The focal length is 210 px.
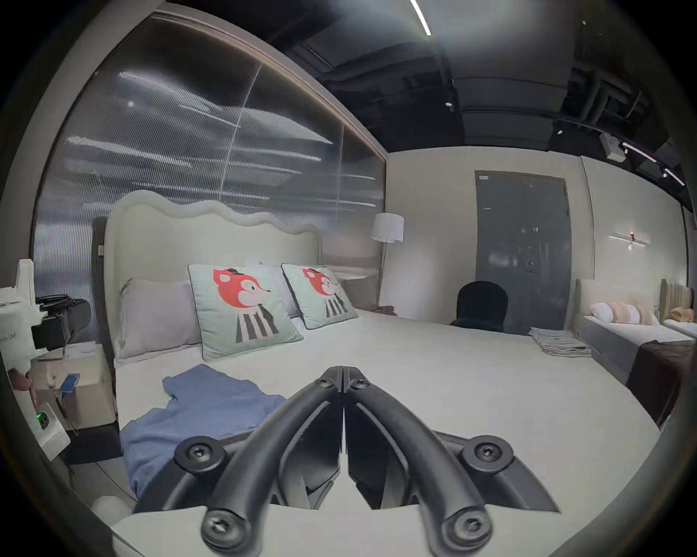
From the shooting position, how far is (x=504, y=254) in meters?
2.162

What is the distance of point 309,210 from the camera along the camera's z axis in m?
1.690

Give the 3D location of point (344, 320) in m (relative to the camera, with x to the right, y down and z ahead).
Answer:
(-0.024, 0.235, 1.184)

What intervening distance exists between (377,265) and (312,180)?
157.1 cm

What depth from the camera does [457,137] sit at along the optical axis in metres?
2.335

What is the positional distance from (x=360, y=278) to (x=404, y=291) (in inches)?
29.21

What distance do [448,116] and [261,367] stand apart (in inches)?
151.26

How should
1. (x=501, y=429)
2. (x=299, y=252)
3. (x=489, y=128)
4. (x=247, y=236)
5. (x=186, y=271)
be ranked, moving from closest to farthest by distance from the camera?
(x=501, y=429) < (x=186, y=271) < (x=247, y=236) < (x=299, y=252) < (x=489, y=128)

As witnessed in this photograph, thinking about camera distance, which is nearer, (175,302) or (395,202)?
(175,302)

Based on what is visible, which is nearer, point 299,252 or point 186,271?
point 186,271

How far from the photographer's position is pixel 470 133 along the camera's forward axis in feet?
6.645

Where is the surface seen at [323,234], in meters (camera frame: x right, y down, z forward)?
(-0.234, -0.419, 1.874)

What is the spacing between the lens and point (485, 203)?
7.404 feet

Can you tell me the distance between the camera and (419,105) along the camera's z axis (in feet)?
8.237

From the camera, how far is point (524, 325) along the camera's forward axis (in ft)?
6.627

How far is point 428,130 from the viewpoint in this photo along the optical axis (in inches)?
100.82

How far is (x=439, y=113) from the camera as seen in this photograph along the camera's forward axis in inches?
94.93

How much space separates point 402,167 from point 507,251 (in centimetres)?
196.7

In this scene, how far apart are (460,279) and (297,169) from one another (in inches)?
91.14

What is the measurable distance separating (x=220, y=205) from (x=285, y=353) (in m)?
0.909

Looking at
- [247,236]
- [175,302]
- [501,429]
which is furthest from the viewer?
[247,236]

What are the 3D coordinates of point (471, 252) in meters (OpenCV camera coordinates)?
(1.611, -0.361, 2.397)
